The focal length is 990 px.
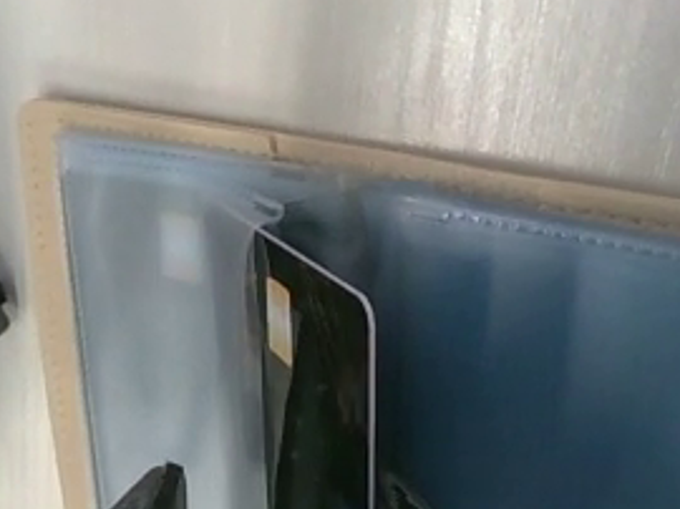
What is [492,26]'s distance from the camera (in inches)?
4.92

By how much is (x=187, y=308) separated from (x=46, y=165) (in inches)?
1.83

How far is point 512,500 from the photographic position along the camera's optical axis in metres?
0.14

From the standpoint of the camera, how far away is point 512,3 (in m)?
0.12

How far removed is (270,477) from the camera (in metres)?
0.15

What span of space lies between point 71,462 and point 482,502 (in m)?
0.10

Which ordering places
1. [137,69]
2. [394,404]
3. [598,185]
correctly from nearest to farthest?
1. [598,185]
2. [394,404]
3. [137,69]

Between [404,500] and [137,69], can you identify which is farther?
[137,69]

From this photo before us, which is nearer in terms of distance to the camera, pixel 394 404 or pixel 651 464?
pixel 651 464

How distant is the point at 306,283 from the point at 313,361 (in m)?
0.01

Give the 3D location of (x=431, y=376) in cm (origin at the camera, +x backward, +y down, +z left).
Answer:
(-13.8, 1.7, -1.3)

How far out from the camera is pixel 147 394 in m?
0.17

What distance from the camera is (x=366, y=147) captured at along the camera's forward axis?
0.461ft

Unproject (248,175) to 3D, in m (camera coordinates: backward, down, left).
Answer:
(-0.154, -0.012, 0.014)

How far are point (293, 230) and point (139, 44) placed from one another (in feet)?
0.14

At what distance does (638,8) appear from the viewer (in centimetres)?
11.4

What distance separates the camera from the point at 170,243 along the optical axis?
0.528 ft

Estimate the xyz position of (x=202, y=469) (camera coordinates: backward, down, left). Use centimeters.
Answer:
(-17.0, 3.8, 2.4)

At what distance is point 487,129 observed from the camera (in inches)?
5.07

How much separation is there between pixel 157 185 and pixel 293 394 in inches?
1.80

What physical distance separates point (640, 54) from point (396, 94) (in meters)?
0.03

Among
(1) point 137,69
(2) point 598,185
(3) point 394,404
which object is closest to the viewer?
(2) point 598,185
